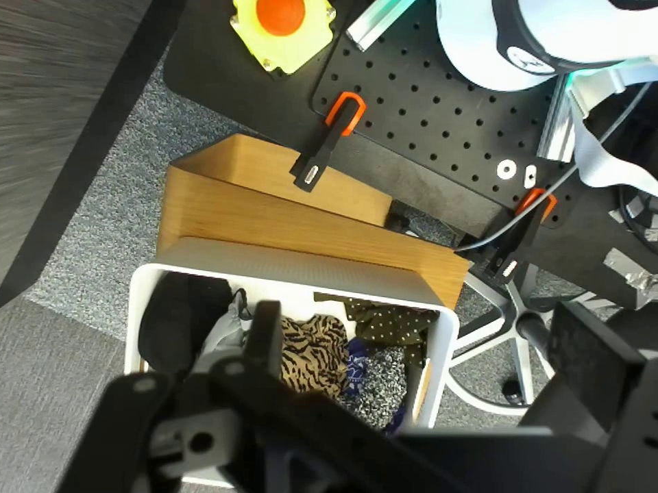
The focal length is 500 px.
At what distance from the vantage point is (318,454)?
0.08 meters

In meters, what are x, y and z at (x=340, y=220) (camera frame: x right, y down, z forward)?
(0.017, -0.037, 0.723)

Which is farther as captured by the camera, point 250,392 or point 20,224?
point 20,224

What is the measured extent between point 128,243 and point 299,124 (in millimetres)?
1071

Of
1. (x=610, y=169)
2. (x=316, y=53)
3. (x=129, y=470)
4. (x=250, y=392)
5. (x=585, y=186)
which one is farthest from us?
(x=585, y=186)

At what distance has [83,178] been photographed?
4.302 ft

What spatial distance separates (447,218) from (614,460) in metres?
0.49

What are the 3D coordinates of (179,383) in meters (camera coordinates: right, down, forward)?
(-0.035, 0.032, 0.116)

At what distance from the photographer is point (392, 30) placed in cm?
49.2

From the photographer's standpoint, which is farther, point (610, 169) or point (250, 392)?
point (610, 169)

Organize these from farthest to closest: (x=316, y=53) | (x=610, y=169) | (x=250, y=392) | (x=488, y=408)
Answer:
(x=488, y=408), (x=316, y=53), (x=610, y=169), (x=250, y=392)

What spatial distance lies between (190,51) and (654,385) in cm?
49.2

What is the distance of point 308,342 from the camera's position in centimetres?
72.6

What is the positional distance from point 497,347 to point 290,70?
131.2cm

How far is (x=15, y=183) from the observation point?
92.9cm

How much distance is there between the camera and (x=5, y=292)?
1.25 metres

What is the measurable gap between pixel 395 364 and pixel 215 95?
0.40 meters

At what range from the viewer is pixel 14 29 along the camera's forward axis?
65.1 cm

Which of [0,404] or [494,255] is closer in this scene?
[494,255]

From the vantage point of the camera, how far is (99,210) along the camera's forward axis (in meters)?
1.41

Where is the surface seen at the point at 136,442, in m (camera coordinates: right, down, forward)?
(-0.034, 0.035, 0.089)

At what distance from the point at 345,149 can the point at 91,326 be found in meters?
1.27

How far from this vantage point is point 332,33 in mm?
494
